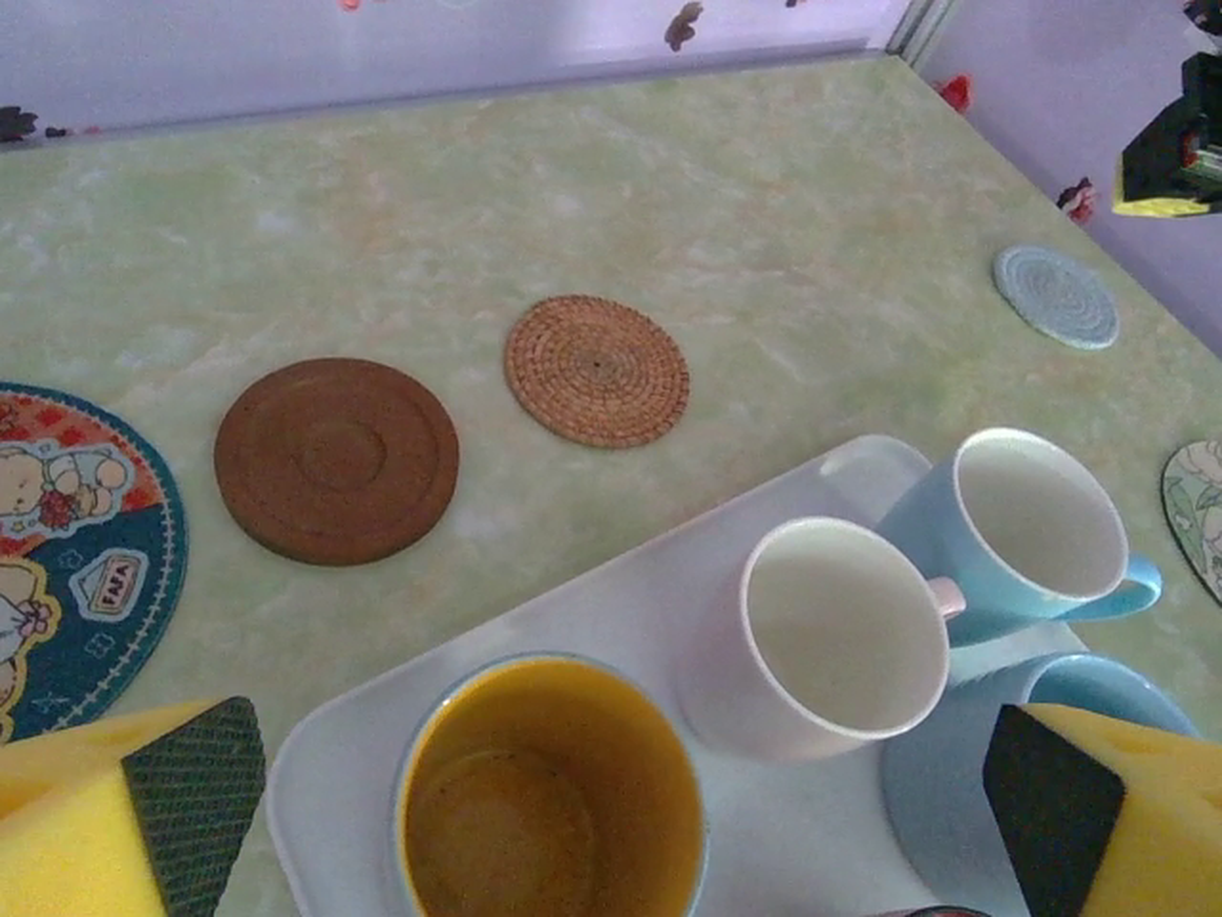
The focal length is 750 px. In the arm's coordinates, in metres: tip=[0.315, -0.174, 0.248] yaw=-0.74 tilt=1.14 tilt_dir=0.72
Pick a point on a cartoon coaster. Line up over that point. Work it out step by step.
Cartoon coaster: at (67, 554)
Going straight down, the gripper lands at: (466, 876)
Error right in the picture ≈ -0.176 m
Error up in the picture ≈ 0.107 m
Picture right, in the arm's axes = (cos(yaw), sin(yaw)) = (cos(-0.74), sin(-0.74)) = (0.738, -0.674)
Picture up, in the arm's axes = (-sin(yaw), cos(yaw)) = (0.674, 0.738)
Move = error right × picture right + error up × picture up = -0.176 × (0.738, -0.674) + 0.107 × (0.674, 0.738) = (-0.058, 0.198) m
Target = tip + move = (0.315, -0.174) + (-0.058, 0.198) = (0.257, 0.024) m
Distance to move = √((-0.058)² + 0.198²) = 0.206 m
Lined up before the move (within 0.02 m)? 0.206 ≥ 0.02, so no
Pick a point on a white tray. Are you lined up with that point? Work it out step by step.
White tray: at (344, 755)
Going straight down, the gripper lands at: (466, 876)
Error right in the picture ≈ -0.052 m
Error up in the picture ≈ 0.039 m
Picture right, in the arm's axes = (cos(yaw), sin(yaw)) = (cos(-0.74), sin(-0.74)) = (0.738, -0.674)
Picture up, in the arm's axes = (-sin(yaw), cos(yaw)) = (0.674, 0.738)
Move = error right × picture right + error up × picture up = -0.052 × (0.738, -0.674) + 0.039 × (0.674, 0.738) = (-0.012, 0.064) m
Target = tip + move = (0.315, -0.174) + (-0.012, 0.064) = (0.303, -0.110) m
Distance to move = √((-0.012)² + 0.064²) = 0.065 m
Lined up (within 0.02 m)? 0.065 ≥ 0.02, so no
